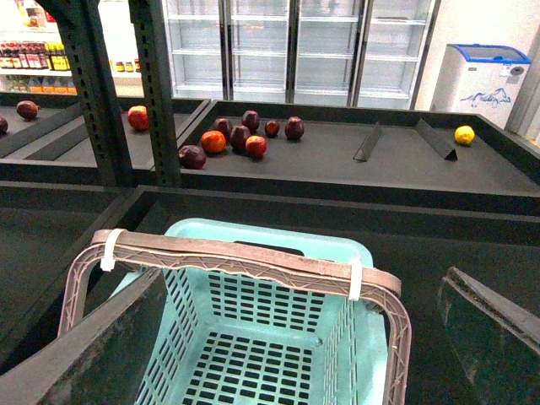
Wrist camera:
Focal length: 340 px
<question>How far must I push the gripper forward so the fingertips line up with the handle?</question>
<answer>13.8 centimeters ahead.</answer>
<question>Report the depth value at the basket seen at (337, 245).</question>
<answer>I'd say 48.6 centimeters.</answer>
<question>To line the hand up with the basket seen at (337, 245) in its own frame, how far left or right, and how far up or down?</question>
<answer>The gripper should go 9.0 centimeters right and 22.2 centimeters down.</answer>
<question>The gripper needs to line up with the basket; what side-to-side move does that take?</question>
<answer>It comes to 9.0 centimeters right.</answer>
